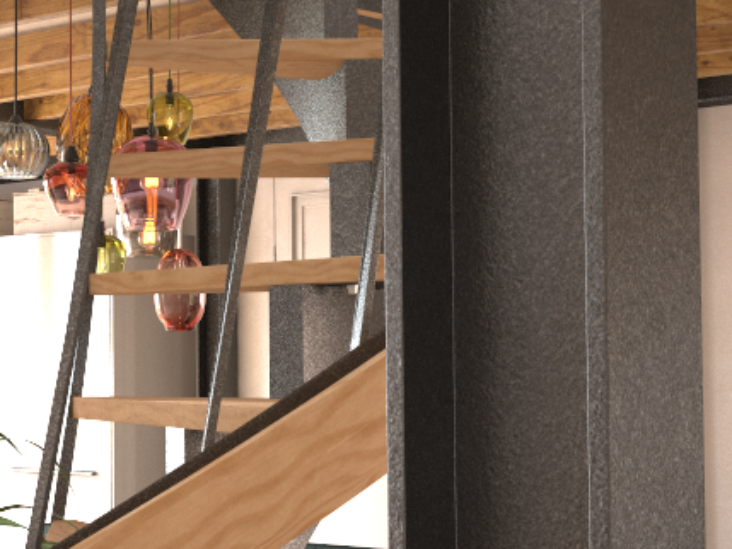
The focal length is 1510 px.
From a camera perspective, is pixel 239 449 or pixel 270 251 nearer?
pixel 239 449

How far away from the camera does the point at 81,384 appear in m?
2.80

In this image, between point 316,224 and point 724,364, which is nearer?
point 724,364

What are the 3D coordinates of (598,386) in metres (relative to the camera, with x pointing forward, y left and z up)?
(0.79, -0.12, -0.06)

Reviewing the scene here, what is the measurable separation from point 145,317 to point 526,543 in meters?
6.18

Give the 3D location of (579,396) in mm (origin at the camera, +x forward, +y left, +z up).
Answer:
(860, -121, -69)

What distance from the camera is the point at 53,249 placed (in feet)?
22.9

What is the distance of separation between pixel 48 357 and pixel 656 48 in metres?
6.36

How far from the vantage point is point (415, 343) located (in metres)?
0.87

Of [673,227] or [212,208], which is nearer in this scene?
[673,227]

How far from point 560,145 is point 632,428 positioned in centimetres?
17

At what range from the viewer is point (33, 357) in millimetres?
7045

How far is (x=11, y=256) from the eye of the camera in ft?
23.5

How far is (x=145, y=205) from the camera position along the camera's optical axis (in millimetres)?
4012

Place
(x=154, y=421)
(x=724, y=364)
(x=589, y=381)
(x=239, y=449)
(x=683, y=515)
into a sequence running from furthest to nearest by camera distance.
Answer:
1. (x=724, y=364)
2. (x=154, y=421)
3. (x=239, y=449)
4. (x=683, y=515)
5. (x=589, y=381)

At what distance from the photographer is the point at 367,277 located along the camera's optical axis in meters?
2.01

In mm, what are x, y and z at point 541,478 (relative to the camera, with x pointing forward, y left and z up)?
(870, -101, -117)

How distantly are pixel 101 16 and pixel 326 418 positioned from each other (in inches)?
51.9

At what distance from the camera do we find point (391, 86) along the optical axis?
87 centimetres

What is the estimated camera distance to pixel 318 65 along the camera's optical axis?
3.00 meters

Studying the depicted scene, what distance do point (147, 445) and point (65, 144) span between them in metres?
2.96

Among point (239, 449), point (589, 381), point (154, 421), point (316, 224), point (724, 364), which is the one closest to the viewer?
point (589, 381)

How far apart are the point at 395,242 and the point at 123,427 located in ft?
20.0
